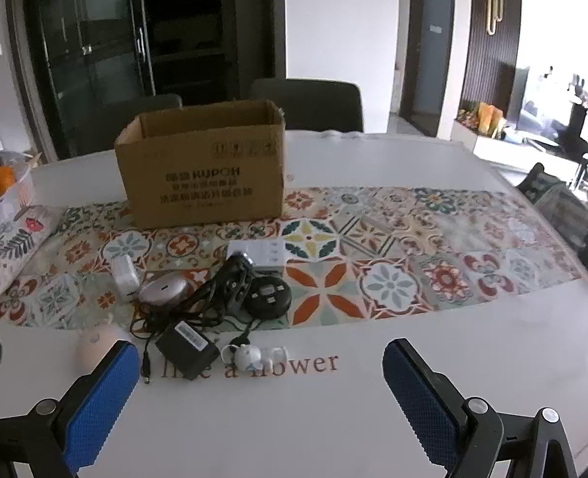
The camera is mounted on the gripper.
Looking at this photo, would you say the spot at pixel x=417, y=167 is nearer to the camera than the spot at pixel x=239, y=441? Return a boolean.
False
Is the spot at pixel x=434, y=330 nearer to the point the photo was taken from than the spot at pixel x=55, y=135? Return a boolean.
True
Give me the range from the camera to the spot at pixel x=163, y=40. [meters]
2.496m.
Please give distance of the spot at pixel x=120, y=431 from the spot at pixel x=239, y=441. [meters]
0.119m.
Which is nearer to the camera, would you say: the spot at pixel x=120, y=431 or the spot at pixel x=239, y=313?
The spot at pixel x=120, y=431.
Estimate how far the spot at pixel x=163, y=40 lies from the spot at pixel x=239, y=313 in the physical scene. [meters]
3.364m.
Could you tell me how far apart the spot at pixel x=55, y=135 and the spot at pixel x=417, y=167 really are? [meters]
2.020m.
